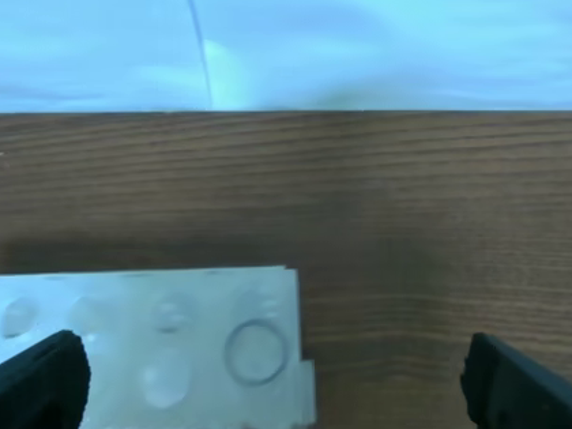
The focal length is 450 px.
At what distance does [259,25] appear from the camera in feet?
0.879

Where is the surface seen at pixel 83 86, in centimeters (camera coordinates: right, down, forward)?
(-14.1, -8.9, 30.7)

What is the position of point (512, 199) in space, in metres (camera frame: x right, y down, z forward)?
(0.145, -0.009, 0.287)

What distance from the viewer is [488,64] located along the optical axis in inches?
11.49

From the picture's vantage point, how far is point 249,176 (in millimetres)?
297

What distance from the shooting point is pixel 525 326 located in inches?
9.79

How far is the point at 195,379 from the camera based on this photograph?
155 mm

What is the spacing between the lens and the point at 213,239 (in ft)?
0.901

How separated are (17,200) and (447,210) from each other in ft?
0.920

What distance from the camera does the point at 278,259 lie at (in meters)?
0.269

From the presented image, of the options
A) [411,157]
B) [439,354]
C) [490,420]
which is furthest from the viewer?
[411,157]

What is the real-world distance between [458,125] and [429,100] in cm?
2.7

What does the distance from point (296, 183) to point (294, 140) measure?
1.37 inches

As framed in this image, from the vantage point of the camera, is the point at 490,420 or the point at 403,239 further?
the point at 403,239

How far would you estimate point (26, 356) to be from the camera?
0.273 ft

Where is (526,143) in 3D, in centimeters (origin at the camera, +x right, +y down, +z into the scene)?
(16.4, -4.8, 30.9)

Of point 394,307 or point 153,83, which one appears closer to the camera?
point 394,307

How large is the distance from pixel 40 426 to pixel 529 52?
316 mm

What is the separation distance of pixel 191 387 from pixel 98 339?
0.038m

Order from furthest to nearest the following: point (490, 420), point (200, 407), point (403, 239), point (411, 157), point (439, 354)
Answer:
point (411, 157)
point (403, 239)
point (439, 354)
point (200, 407)
point (490, 420)

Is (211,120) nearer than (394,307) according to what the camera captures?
No

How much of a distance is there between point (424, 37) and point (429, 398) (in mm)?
209

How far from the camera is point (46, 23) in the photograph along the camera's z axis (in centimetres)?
26.4
